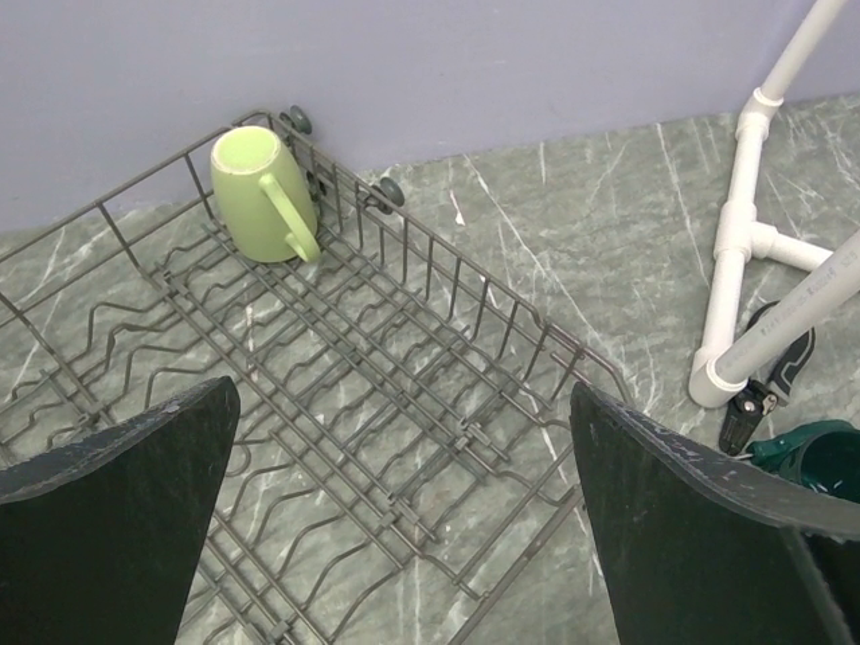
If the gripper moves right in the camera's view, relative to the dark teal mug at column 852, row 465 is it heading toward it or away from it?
toward it
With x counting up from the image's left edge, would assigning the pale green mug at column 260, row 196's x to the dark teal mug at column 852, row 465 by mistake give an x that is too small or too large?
too small
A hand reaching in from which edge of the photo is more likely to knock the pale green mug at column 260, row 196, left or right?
left
